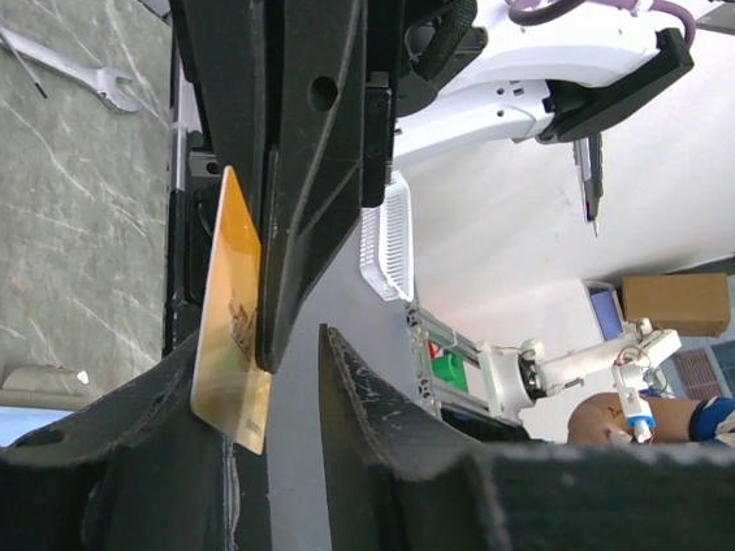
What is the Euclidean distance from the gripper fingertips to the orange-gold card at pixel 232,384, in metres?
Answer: 0.017
